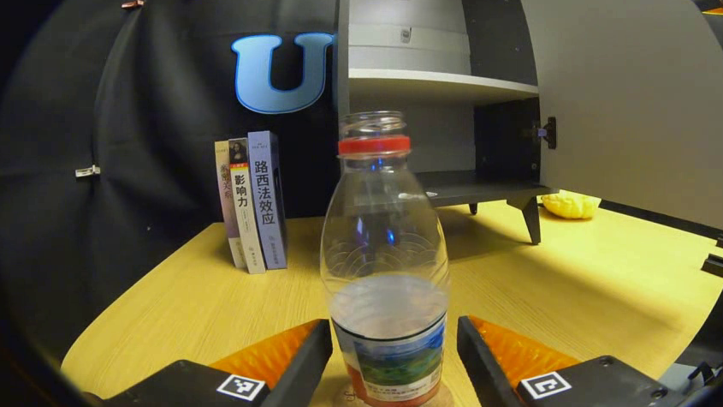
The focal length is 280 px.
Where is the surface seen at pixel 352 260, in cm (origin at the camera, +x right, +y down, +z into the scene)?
(-0.4, 2.7, 11.1)

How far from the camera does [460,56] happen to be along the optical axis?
0.59m

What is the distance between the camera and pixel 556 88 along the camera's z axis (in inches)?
12.74

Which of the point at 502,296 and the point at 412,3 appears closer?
the point at 502,296

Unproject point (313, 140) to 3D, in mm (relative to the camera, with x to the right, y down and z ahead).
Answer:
(-138, -198, 745)

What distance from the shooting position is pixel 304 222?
733mm

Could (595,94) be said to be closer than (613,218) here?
Yes

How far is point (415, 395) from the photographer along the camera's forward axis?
0.402ft

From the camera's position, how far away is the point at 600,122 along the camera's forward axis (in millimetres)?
255

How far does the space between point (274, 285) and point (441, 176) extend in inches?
15.82

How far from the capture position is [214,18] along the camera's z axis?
58.4 cm

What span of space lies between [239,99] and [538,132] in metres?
0.74

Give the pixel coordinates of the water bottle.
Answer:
[385,257]

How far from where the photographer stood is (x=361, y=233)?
0.11m

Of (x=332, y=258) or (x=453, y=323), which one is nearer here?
(x=332, y=258)

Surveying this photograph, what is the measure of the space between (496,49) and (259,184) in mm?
591

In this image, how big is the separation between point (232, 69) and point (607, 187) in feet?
3.02

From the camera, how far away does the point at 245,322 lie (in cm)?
30.0
